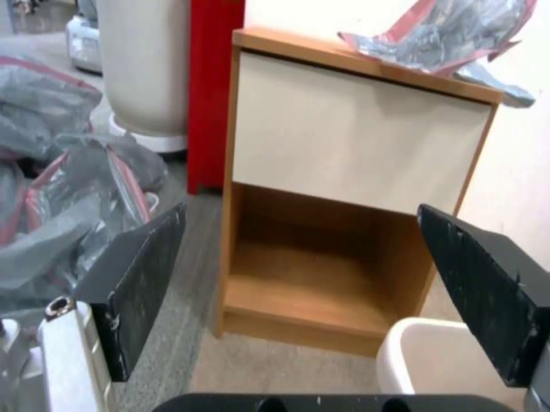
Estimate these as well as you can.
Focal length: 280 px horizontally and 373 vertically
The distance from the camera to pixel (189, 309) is 0.62 m.
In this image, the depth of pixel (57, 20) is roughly 2.73 m.
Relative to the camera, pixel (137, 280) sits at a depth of 0.09 m.
